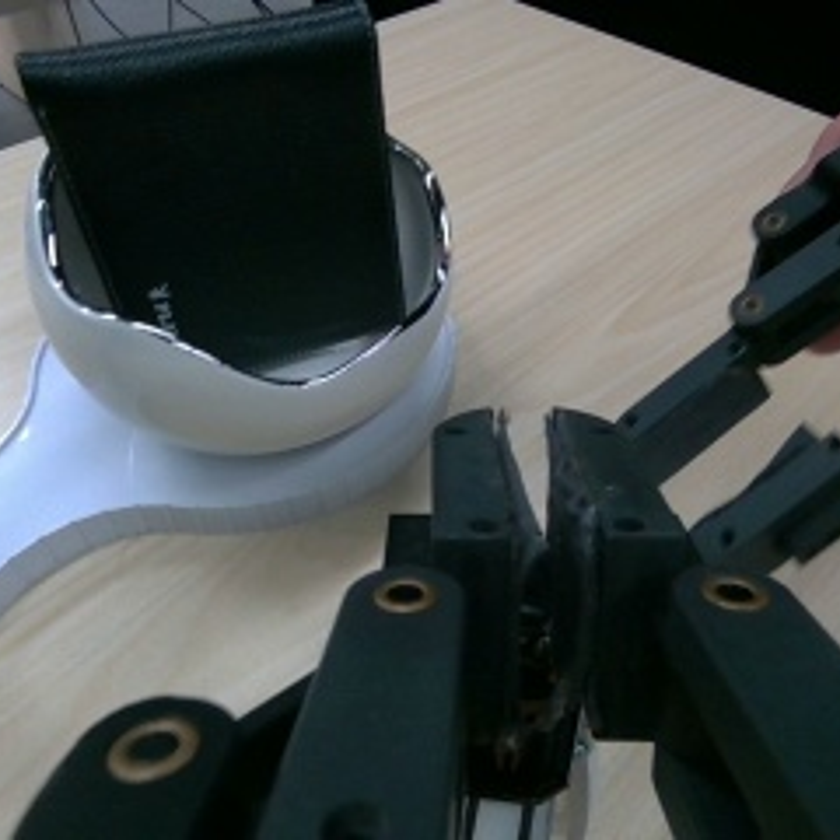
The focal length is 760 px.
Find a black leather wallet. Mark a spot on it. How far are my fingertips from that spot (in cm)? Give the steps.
Where the fingertips would meet: pixel (525, 471), depth ≈ 11.4 cm
Black leather wallet: pixel (211, 127), depth ≈ 21.6 cm
Ahead = object depth − fingertip depth = 21.6 − 11.4 = 10.2 cm
Right of the fingertips ≈ -8.1 cm
Down from the fingertips ≈ -9.1 cm
Distance = √(ahead² + right² + down²) = √(10.2² + (-8.1)² + (-9.1)²) = 15.9 cm
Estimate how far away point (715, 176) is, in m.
0.423
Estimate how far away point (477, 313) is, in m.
0.342
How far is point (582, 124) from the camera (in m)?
0.460
